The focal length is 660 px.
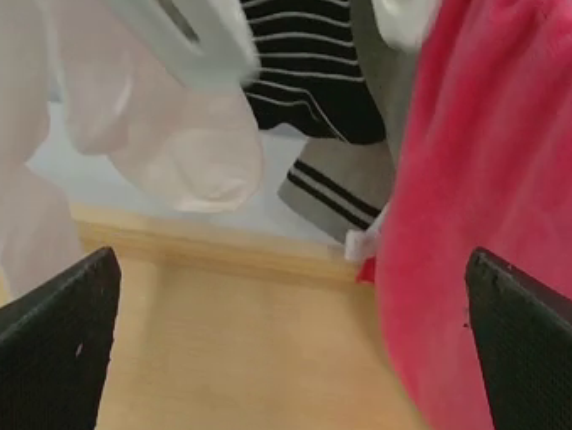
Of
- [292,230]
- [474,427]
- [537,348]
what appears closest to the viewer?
[537,348]

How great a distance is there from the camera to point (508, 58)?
11.44 inches

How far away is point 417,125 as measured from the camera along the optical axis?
35.9 centimetres

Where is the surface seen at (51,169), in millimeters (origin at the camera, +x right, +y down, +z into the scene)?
(-216, -43, 610)

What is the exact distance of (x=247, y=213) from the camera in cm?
60.8

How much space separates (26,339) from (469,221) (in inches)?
11.50

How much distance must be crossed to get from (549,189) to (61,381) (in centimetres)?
23.7

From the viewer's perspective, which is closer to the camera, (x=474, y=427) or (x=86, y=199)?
(x=474, y=427)

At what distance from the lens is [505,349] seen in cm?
12.0

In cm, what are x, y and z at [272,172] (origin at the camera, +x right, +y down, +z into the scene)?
(-1.3, -4.1, 63.6)

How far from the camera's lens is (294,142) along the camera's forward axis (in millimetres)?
661

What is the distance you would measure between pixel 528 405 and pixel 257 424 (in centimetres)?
41.4

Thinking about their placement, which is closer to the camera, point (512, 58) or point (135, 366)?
point (512, 58)

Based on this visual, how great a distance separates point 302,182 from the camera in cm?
54.0

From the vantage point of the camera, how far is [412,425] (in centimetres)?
51.0

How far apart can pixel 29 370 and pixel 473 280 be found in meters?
0.090

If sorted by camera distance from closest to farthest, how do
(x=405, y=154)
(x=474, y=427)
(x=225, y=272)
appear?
(x=405, y=154)
(x=474, y=427)
(x=225, y=272)

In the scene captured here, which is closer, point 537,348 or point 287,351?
point 537,348

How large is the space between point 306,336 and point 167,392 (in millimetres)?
116

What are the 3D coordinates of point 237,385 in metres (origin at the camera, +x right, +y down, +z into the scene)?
(-0.037, 0.129, 0.514)

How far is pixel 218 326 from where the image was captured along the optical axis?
1.766ft

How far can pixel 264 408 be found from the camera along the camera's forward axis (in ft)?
1.658

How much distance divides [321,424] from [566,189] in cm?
29.5
